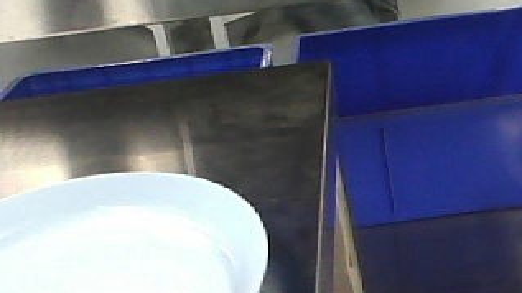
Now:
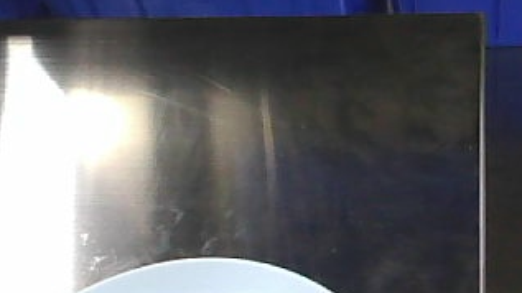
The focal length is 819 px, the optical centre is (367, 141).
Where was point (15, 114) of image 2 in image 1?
out of view
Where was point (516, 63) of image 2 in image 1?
[413, 234]
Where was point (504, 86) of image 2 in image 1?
[404, 252]
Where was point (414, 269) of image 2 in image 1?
[267, 182]
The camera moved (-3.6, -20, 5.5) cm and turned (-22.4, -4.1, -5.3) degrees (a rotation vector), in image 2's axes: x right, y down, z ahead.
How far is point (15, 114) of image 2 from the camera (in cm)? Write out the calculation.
Match in image 1: out of view, so can't triangulate
Estimated depth ≈ 43.7 cm
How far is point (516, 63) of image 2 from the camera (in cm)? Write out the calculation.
Match in image 1: (413, 234)
Lens distortion: small
Corrected for the turn = (413, 234) rotated by (22.4, 4.1, 5.3) degrees = (481, -86)
Parallax in y = -86 - 63 = -149 px
Pixels from centre = -86 - 141 = -227 px
Depth = (focal length · move down - pixels from centre · move ahead) / parallax = (819 · (-20) - (-227) · 5.5) / (-149) = (-16380 - (-1248.5)) / (-149) = -15131.5 / (-149) = 101.6 cm
